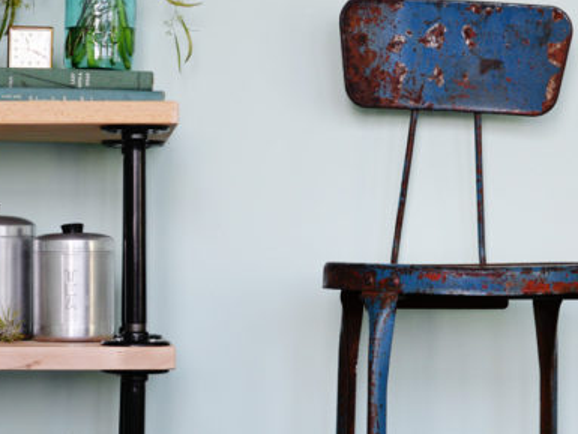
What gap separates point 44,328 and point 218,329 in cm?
37

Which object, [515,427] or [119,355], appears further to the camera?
[515,427]

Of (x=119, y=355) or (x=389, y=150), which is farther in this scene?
(x=389, y=150)

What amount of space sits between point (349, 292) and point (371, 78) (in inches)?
14.1

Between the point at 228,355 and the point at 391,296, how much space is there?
0.41 m

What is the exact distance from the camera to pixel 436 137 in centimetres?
233

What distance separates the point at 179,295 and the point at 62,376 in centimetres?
23

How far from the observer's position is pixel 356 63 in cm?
224

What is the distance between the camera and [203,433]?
2.24 metres

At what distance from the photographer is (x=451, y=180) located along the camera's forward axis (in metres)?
2.33

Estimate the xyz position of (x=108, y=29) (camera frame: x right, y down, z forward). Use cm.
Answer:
(-27, -28, 206)

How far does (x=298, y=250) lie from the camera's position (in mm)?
2279

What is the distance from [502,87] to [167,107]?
648mm

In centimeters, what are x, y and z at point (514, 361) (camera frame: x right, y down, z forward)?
(37, 24, 234)

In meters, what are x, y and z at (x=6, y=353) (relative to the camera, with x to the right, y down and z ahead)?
(-0.39, 0.19, 1.84)

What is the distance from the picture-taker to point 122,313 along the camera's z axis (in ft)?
6.41

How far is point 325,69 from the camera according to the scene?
229cm

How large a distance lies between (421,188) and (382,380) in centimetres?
48

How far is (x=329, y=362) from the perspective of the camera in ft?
7.50

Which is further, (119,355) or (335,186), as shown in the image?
(335,186)

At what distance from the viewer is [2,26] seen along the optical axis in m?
2.18
